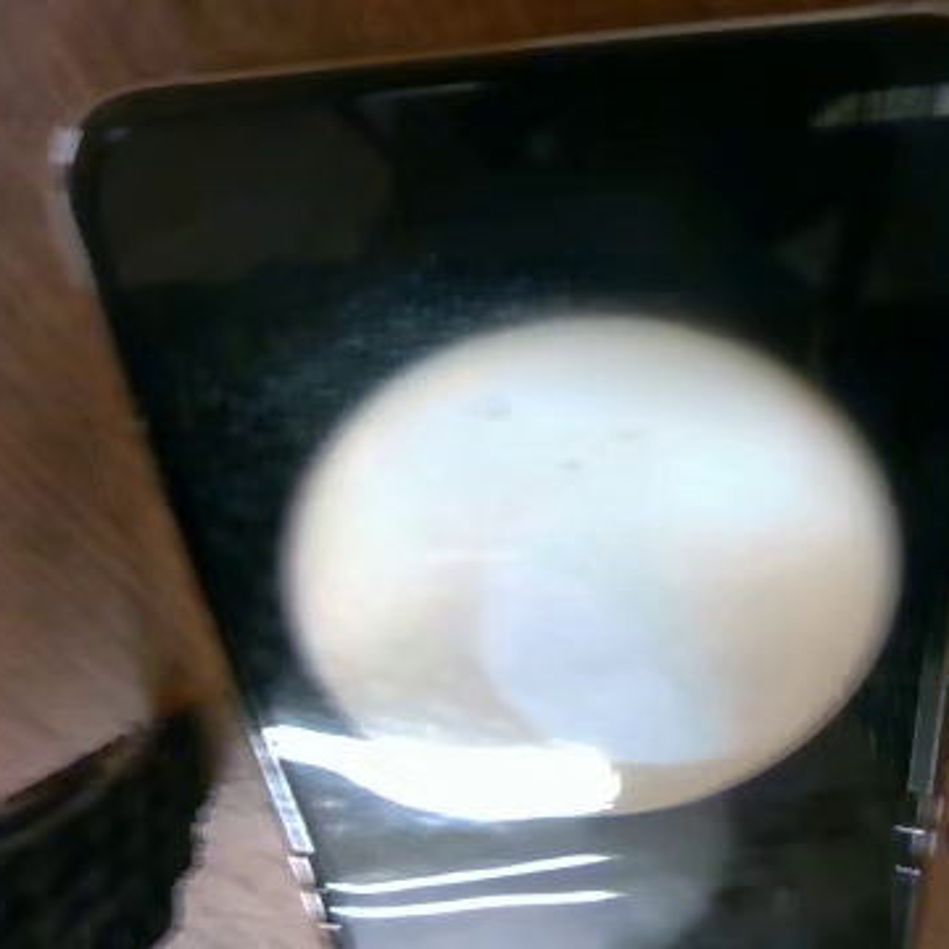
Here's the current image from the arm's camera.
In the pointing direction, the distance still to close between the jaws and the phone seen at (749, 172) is 0.6 centimetres.
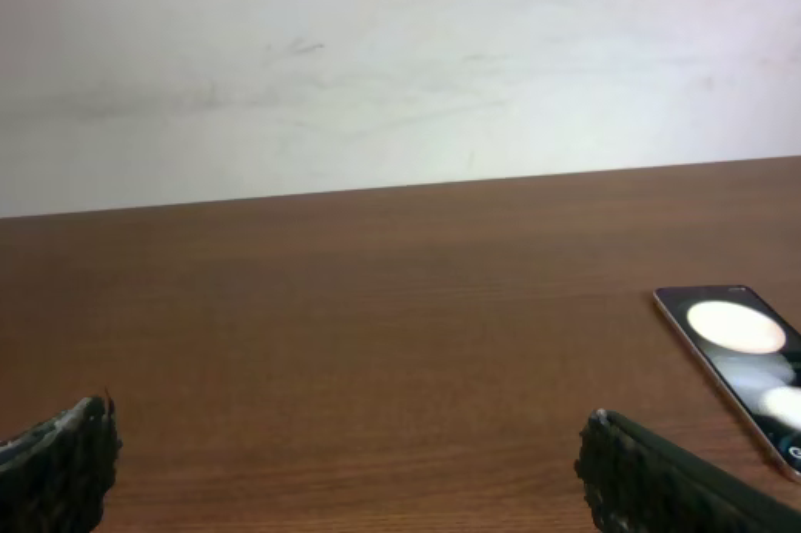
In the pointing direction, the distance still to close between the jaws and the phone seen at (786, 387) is 16.2 centimetres.
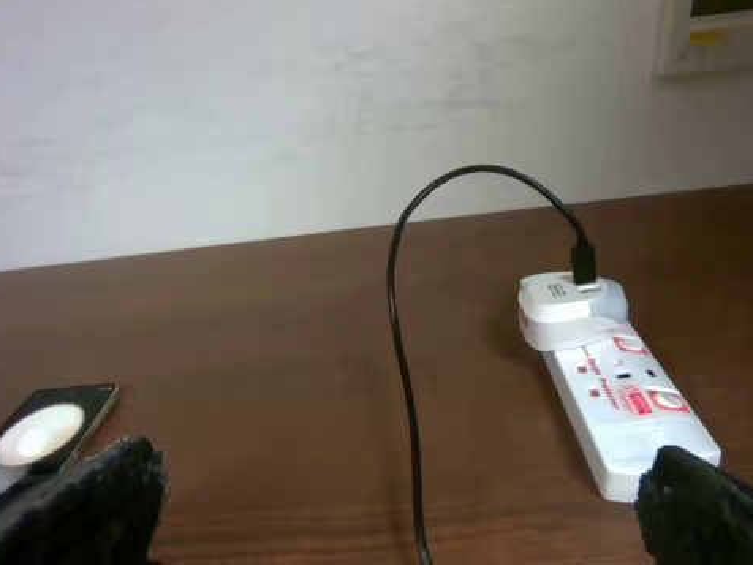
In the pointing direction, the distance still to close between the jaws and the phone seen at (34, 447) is 19.1 centimetres.
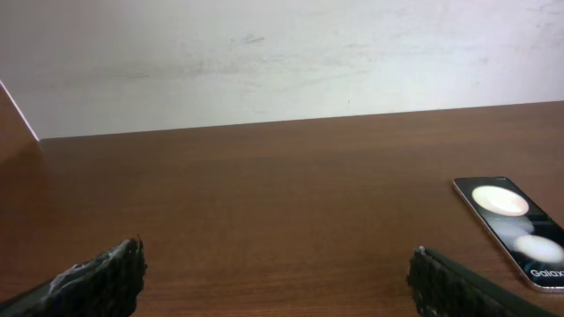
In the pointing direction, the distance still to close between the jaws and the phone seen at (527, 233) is 16.3 centimetres.
